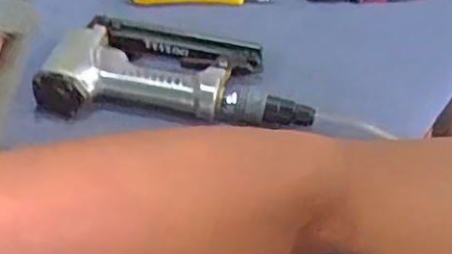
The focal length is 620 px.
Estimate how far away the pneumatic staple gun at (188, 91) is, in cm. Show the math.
Opposite edges: (33, 97), (313, 109)
Actual size ≈ 26.9 cm
Size in pixels = √((313 - 33)² + (109 - 97)²) = 280 px
Distance from the camera = focal length × actual size / size in pixels = 620 × 26.9 / 280 = 59.6 cm
